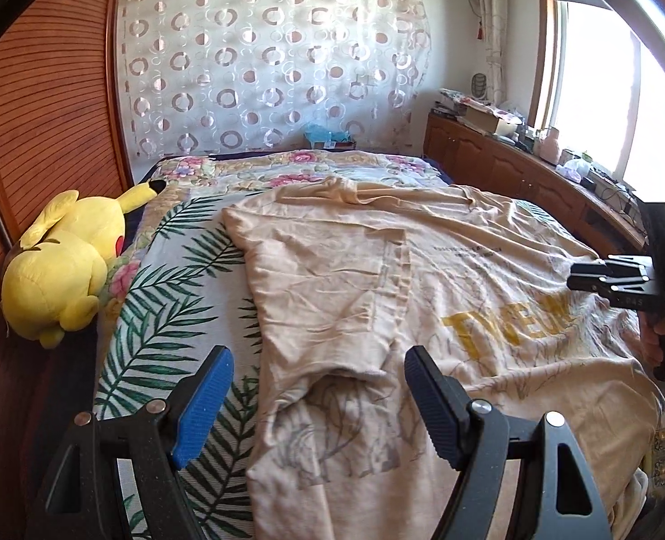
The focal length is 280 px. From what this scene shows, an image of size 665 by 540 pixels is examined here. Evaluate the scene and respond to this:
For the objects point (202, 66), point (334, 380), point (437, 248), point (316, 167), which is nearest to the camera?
point (334, 380)

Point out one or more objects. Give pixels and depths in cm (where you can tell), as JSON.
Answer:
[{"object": "yellow plush toy", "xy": [63, 265]}, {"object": "bed", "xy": [176, 293], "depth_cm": 21.2}]

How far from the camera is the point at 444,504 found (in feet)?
0.337

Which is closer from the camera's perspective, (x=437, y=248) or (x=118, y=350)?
(x=118, y=350)

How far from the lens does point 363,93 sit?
5.823 feet

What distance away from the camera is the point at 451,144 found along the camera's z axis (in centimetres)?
182.1

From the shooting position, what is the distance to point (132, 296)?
19.9cm

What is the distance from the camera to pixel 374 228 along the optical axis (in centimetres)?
29.8

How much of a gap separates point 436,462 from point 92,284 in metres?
0.576

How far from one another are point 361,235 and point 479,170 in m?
1.761

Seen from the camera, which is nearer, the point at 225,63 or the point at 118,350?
the point at 118,350

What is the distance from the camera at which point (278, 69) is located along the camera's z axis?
1533 mm

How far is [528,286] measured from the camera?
0.252 meters

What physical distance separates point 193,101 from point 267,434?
207.3cm

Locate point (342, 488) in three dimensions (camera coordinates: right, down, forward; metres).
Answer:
(0.007, 0.112, 0.112)

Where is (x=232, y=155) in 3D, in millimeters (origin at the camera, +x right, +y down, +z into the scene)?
(-494, -579, 1263)

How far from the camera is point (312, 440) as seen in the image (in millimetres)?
133

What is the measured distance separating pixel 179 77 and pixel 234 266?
195.2 centimetres
